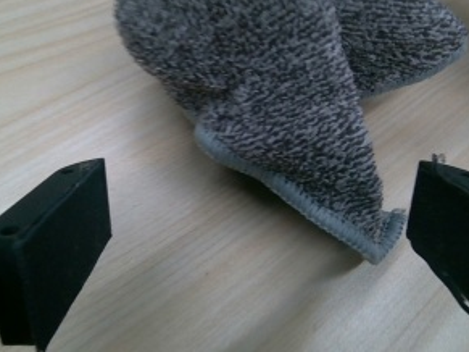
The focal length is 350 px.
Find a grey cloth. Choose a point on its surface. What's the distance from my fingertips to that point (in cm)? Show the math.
Where the fingertips would meet: pixel (257, 181), depth ~ 11.4 cm
Grey cloth: pixel (231, 28), depth ~ 10.2 cm
Ahead = object depth - fingertip depth = 10.2 - 11.4 = -1.2 cm
Right of the fingertips ~ -0.8 cm
Down from the fingertips ~ -4.5 cm
Distance = sqrt(ahead**2 + right**2 + down**2) = sqrt((-1.2)**2 + (-0.8)**2 + (-4.5)**2) = 4.7 cm
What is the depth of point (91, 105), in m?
0.147
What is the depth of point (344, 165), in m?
0.105
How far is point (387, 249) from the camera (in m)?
0.120
